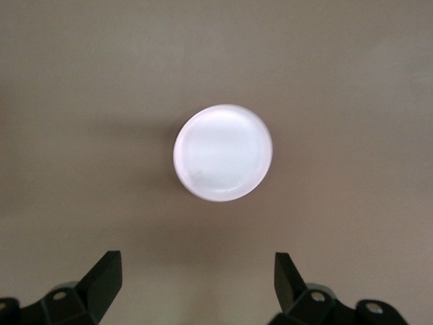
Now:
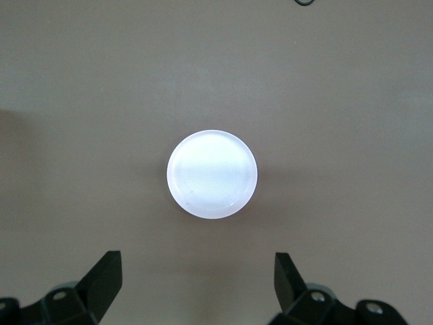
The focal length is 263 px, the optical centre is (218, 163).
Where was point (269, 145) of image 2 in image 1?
[284, 123]
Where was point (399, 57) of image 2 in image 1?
[421, 33]
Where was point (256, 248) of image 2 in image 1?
[262, 228]
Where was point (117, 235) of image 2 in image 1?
[115, 219]
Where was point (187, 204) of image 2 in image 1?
[193, 185]
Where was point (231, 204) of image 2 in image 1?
[240, 185]
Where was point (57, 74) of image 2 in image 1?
[34, 26]
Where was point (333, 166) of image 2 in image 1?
[344, 145]
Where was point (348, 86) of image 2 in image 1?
[368, 62]
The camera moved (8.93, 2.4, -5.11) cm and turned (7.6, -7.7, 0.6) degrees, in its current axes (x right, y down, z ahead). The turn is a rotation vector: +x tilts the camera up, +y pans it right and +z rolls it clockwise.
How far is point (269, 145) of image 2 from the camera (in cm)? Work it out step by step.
Same point in image 1: (284, 123)
Lens distortion: small
Without the rotation = (284, 123) rotated by (-7.6, 7.7, -0.6) degrees = (322, 156)
Shift in x = 322 - 269 = 53 px
Pixels from centre = 322 - 218 = 104 px
Depth = (focal length * move right - pixels from centre * move ahead) / shift = (263 * 8.93 - 104 * (-5.11)) / 53 = (2348.59 - (-531.44)) / 53 = 2880.03 / 53 = 54.3 cm
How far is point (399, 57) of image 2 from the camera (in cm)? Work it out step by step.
Same point in image 1: (421, 33)
Lens distortion: small
Without the rotation = (421, 33) rotated by (-7.6, 7.7, -0.6) degrees = (468, 59)
Shift in x = 468 - 399 = 69 px
Pixels from centre = 468 - 218 = 250 px
Depth = (focal length * move right - pixels from centre * move ahead) / shift = (263 * 8.93 - 250 * (-5.11)) / 69 = (2348.59 - (-1277.5)) / 69 = 3626.09 / 69 = 52.6 cm
